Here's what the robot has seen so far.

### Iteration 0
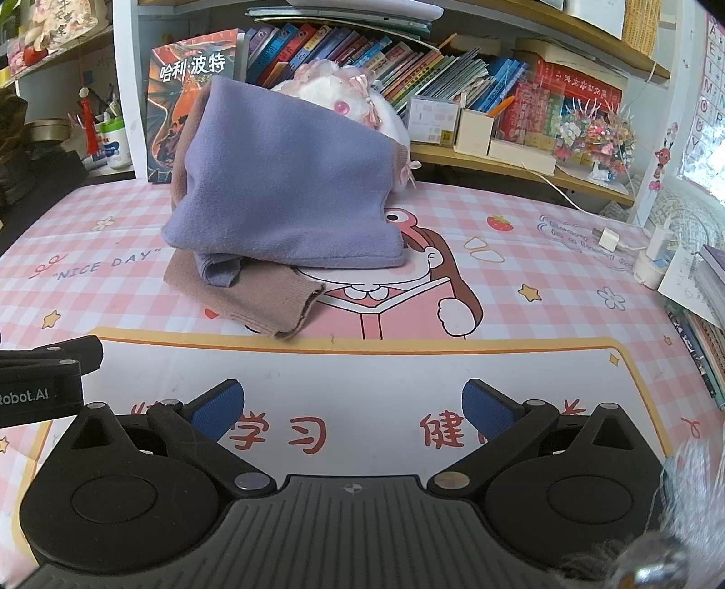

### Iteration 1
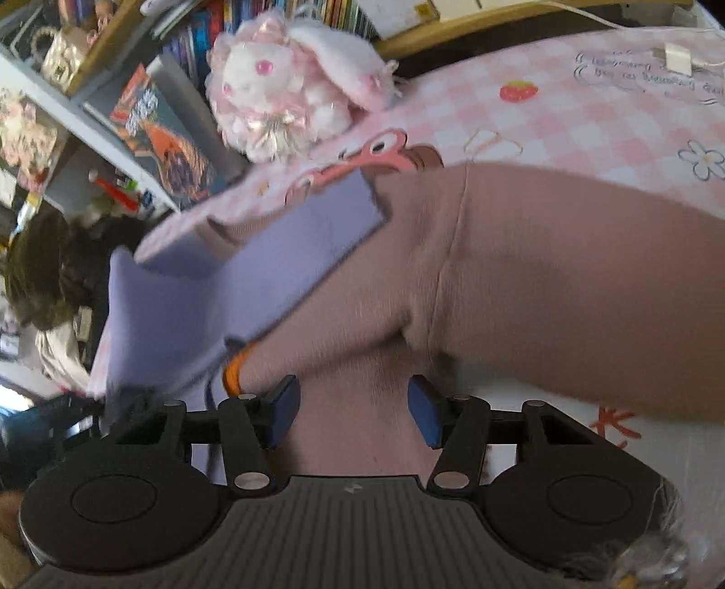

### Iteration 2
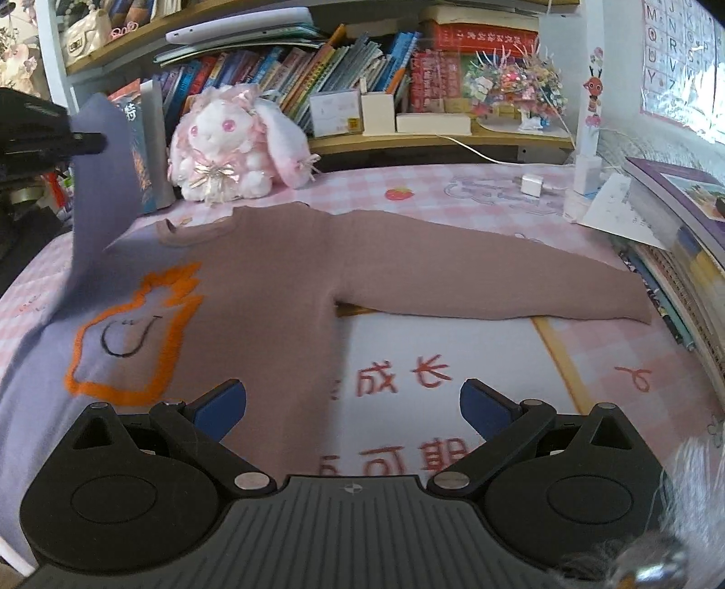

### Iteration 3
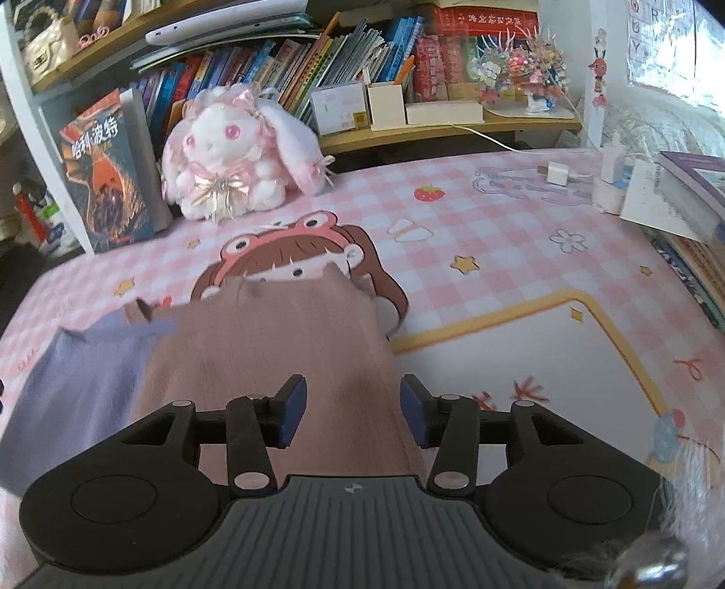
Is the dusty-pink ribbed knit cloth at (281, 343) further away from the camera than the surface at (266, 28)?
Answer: nope
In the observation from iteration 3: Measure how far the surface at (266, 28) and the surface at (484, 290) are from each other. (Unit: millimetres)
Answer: 431 mm
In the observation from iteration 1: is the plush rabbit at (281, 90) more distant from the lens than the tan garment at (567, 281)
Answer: yep
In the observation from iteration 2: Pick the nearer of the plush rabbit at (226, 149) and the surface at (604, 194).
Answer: the surface at (604, 194)
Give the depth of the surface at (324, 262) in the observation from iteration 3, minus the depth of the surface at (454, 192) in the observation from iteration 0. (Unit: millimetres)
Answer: -146 mm
